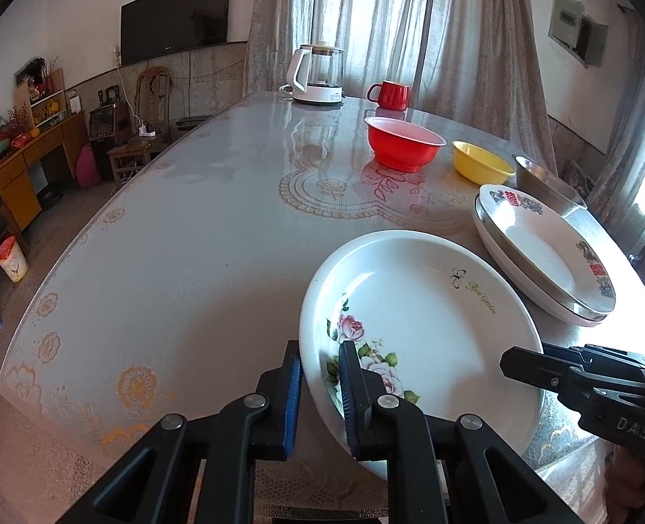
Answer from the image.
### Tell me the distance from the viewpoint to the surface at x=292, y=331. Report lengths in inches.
Somewhere near 6 in.

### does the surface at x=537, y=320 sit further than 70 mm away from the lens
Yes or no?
yes

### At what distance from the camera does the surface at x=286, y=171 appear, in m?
0.30 m.

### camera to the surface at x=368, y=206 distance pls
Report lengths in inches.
The camera is 10 in from the surface at x=368, y=206.

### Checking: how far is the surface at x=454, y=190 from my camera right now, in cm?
Looks like 33 cm.

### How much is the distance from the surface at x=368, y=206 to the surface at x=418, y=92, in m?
Looks like 1.84 m.

